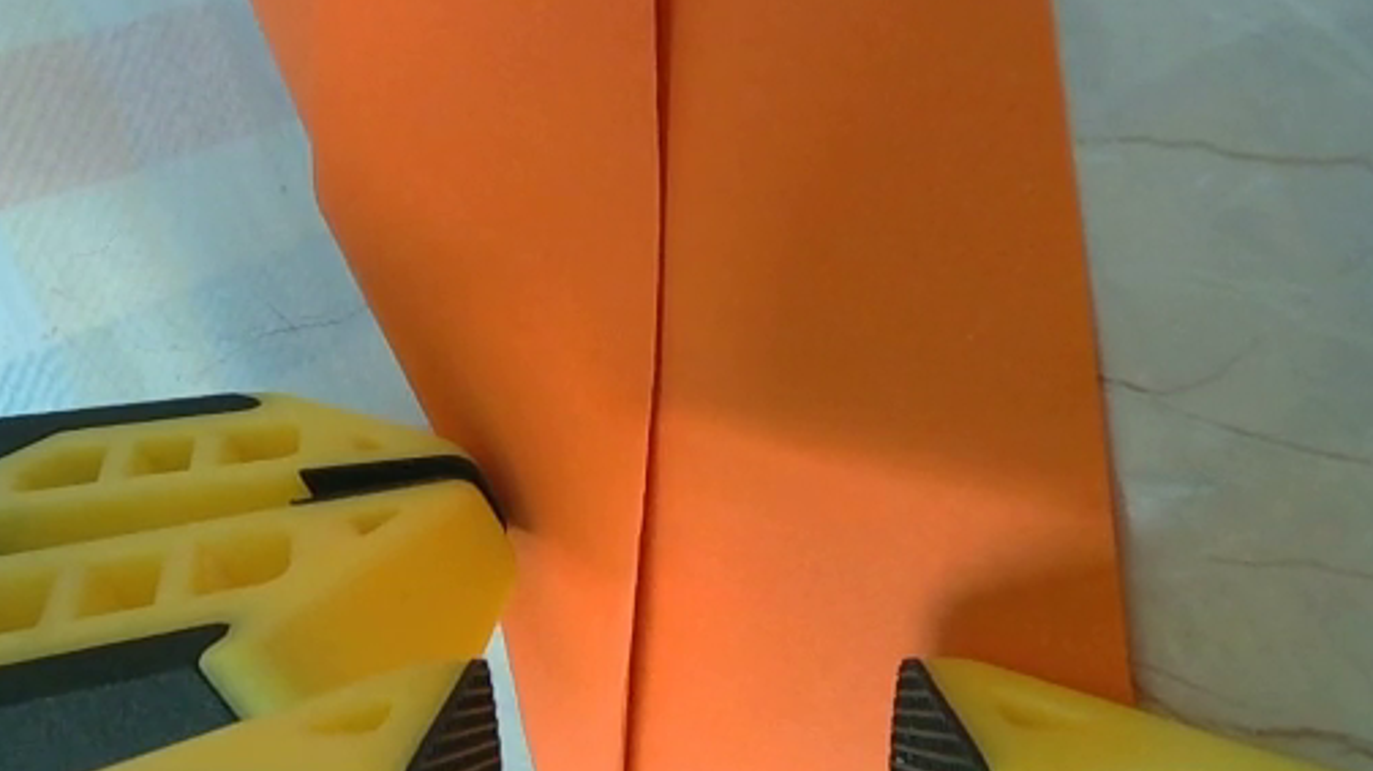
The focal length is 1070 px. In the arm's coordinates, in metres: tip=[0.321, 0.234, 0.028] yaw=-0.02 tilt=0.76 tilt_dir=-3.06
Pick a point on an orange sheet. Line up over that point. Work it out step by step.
Orange sheet: at (843, 480)
Where the gripper would land: (820, 599)
Error right in the picture ≈ 0.002 m
Error up in the picture ≈ 0.016 m
Picture right, in the arm's axes = (cos(yaw), sin(yaw)) = (cos(-0.02), sin(-0.02)) = (1.000, -0.020)
Picture up, in the arm's axes = (-sin(yaw), cos(yaw)) = (0.020, 1.000)
Move = error right × picture right + error up × picture up = 0.002 × (1.000, -0.020) + 0.016 × (0.020, 1.000) = (0.002, 0.016) m
New position = tip + move = (0.321, 0.234) + (0.002, 0.016) = (0.323, 0.250) m
Distance to move = √(0.002² + 0.016²) = 0.016 m
Lined up before moving (within 0.02 m)? 0.016 < 0.02, so yes
